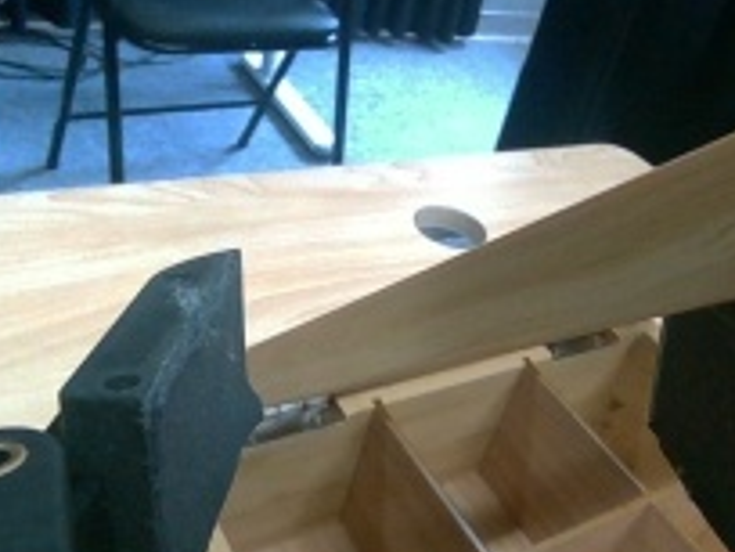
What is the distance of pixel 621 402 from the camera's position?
1.125ft

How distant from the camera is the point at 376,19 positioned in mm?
2381

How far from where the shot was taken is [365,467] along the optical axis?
277 mm

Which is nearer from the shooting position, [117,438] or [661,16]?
[117,438]

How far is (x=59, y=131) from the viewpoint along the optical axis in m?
1.44

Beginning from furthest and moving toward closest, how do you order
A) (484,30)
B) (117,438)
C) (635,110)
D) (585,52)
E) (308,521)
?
(484,30) > (635,110) > (585,52) > (308,521) > (117,438)

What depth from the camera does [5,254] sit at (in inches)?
15.77

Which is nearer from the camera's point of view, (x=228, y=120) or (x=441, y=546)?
(x=441, y=546)

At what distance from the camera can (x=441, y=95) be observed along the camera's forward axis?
2.19 meters

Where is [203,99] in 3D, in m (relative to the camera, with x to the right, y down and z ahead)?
(-0.382, -0.412, 1.837)

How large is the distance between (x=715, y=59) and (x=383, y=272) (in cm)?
131.0

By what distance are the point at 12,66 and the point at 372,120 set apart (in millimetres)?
853

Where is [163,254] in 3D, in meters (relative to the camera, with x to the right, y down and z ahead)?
(-0.111, -0.012, 0.429)

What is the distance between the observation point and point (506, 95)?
2.29 meters

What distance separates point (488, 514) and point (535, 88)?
131.1 cm

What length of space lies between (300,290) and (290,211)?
8.0 cm

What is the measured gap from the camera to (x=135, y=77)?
184.7cm
